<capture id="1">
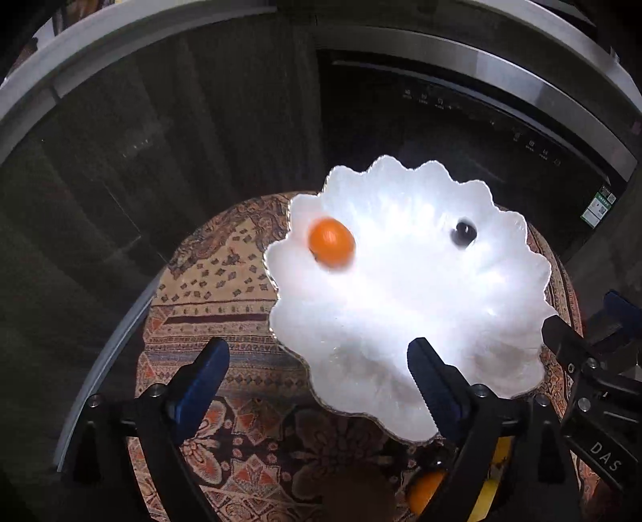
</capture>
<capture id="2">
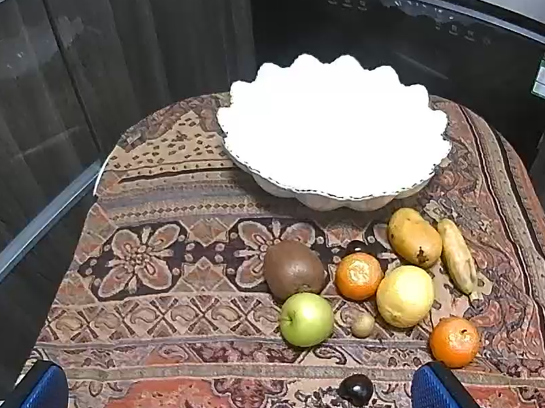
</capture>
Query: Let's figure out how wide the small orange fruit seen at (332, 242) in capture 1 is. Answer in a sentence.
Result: The breadth of the small orange fruit seen at (332, 242) in capture 1 is about 4.9 cm.
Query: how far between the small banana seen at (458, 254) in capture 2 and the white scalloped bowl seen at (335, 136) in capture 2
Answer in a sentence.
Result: The segment joining the small banana seen at (458, 254) in capture 2 and the white scalloped bowl seen at (335, 136) in capture 2 has a length of 23.9 cm.
